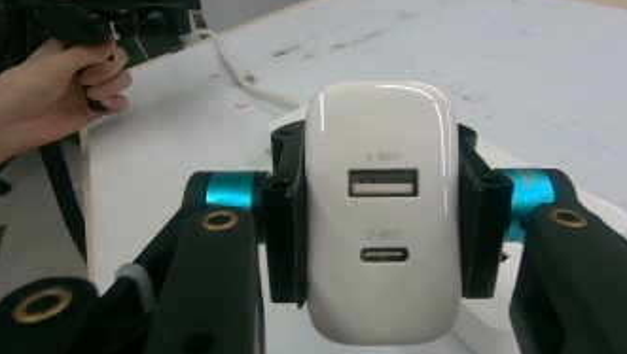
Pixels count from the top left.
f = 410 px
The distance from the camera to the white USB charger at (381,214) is 3.6 inches.
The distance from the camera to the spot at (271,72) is 17.7 inches.
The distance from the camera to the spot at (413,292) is 3.6 inches.
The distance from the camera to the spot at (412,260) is 3.6 inches.
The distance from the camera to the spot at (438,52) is 15.5 inches.
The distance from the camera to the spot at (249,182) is 3.7 inches.
